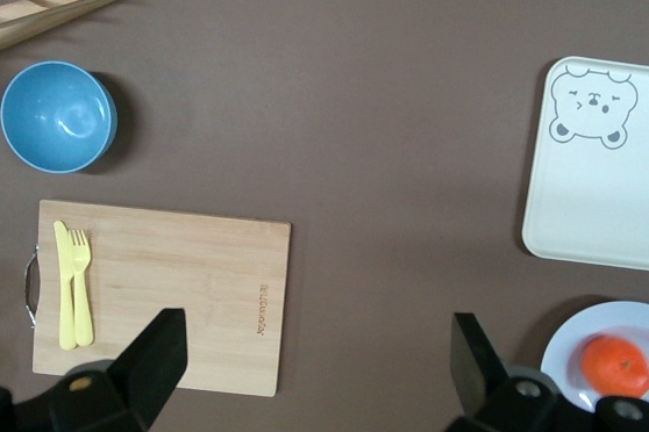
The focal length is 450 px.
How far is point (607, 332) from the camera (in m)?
0.605
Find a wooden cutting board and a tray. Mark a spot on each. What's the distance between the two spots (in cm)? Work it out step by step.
Wooden cutting board: pixel (219, 267), depth ≈ 59.0 cm
Tray: pixel (621, 191), depth ≈ 59.6 cm
Gap across the image ≈ 54.3 cm
Depth gap = 59.6 − 59.0 = 0.6 cm
Distance = √(gap across the image² + depth gap²) = √(54.3² + 0.6²) = 54.3 cm
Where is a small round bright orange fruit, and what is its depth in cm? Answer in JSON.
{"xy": [614, 365], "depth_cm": 57.1}
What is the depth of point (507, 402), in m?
0.102
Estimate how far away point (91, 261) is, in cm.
59.0
